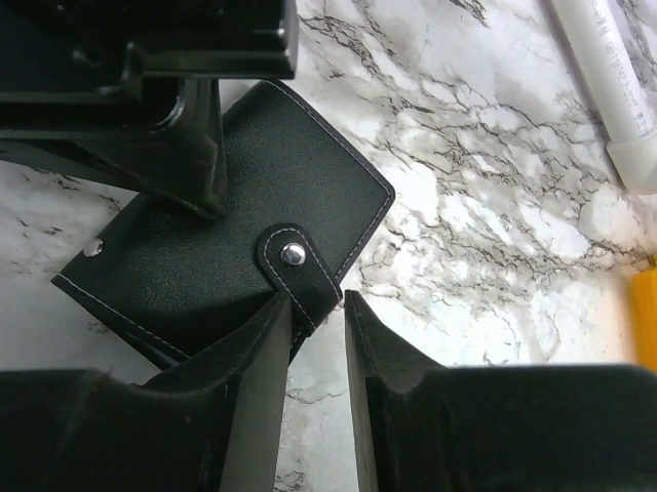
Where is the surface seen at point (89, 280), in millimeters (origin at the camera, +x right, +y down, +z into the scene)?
(-74, 10, 123)

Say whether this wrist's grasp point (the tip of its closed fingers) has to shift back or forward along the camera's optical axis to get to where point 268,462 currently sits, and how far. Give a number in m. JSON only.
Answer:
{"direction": "back", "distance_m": 0.049}

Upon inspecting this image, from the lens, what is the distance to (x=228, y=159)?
5.71 inches

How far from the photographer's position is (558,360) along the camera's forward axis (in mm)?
260

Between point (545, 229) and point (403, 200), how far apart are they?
0.115 m

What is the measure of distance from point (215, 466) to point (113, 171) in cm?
6.4

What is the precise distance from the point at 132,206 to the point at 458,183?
162 mm

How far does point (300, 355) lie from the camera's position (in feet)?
0.568

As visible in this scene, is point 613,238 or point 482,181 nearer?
point 482,181

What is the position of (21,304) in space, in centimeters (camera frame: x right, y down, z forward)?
(-9.9, 1.8, 12.7)

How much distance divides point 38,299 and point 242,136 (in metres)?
0.087

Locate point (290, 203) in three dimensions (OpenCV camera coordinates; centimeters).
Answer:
(-1.6, -1.7, 15.3)

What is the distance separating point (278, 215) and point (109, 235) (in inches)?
2.25

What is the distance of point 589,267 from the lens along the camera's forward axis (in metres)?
0.279

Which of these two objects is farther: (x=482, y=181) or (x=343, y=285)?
(x=482, y=181)

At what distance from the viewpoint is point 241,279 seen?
0.143 m

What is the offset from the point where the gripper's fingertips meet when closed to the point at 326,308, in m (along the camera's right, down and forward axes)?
(0.004, 0.004, 0.009)

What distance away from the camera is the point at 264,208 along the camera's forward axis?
0.490ft

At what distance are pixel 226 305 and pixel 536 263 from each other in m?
0.199

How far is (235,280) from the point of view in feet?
0.466

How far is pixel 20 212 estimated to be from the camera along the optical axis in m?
0.128

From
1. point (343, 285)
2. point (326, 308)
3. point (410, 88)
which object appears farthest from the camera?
point (410, 88)

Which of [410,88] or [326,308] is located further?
[410,88]

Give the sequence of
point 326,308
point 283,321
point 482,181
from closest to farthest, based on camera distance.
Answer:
point 283,321 < point 326,308 < point 482,181

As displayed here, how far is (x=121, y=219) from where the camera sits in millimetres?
132

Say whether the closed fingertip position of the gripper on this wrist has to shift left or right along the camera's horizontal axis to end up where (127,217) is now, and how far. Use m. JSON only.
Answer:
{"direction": "left", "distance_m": 0.061}

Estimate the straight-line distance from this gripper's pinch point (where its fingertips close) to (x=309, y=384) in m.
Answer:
0.048
